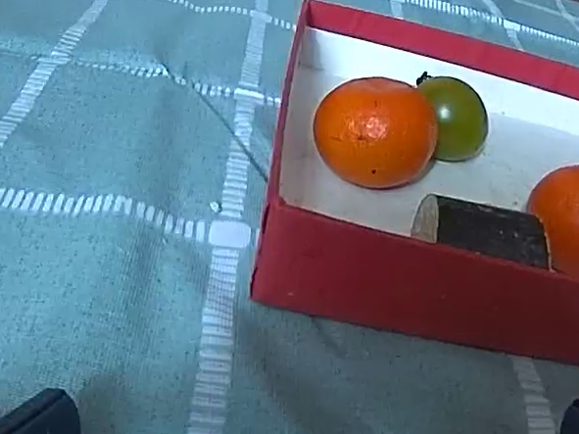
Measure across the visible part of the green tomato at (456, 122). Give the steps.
True size ~ 3.5 cm
Edge pixels: (445, 76), (466, 159)
Size in pixels = sqrt((466 - 445)**2 + (159 - 76)**2) = 86 px
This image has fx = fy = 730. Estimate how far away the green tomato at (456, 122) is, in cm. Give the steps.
Distance = focal length * true size / size in pixels = 730 * 3.5 / 86 = 29.7 cm
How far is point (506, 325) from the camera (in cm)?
20.4
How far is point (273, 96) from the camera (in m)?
0.320
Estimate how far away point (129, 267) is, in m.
0.205
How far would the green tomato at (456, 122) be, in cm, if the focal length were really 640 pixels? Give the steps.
Distance = focal length * true size / size in pixels = 640 * 3.5 / 86 = 26.0 cm
